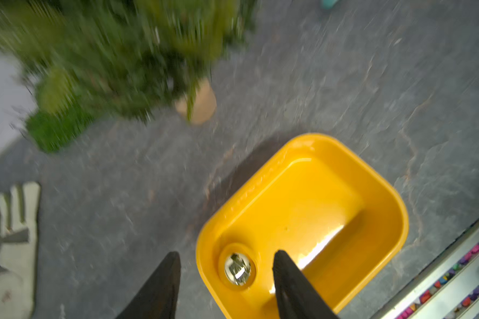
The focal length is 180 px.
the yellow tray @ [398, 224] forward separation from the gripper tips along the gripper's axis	9.1cm
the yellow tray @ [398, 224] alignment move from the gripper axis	right by 20.2cm / down by 6.8cm
